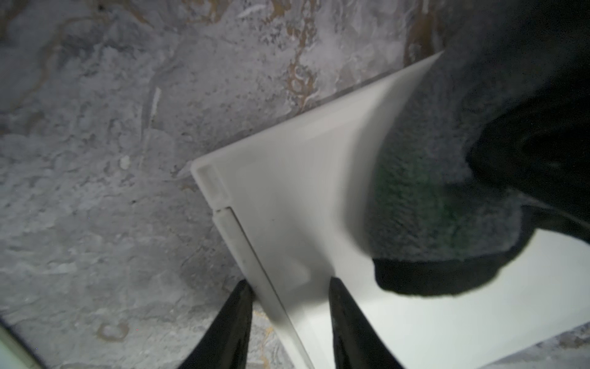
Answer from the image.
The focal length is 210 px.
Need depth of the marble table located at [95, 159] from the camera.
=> 7.7 cm.
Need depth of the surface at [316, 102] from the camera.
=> 7.8 cm.
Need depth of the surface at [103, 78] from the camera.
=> 7.0 cm.
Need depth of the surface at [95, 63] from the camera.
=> 6.9 cm.
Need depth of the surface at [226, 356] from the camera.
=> 6.1 cm.
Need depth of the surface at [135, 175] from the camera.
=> 7.9 cm.
